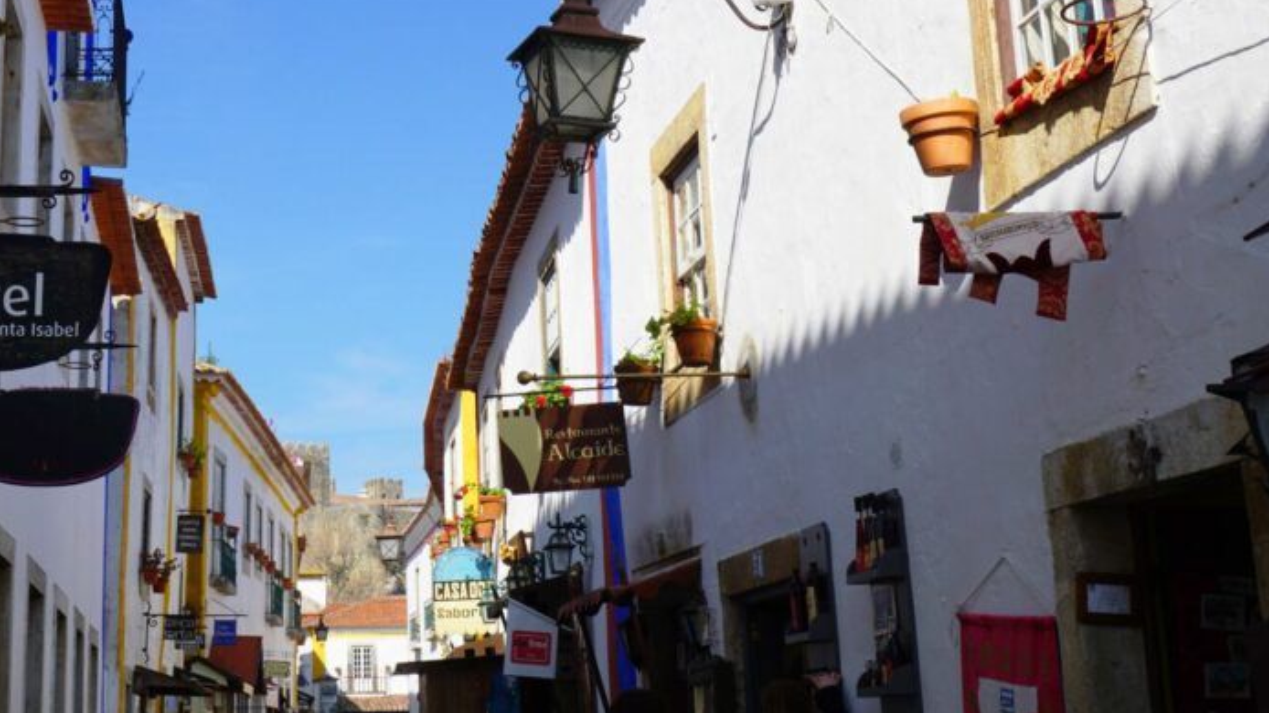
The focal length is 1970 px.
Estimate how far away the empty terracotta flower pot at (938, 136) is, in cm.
677.7
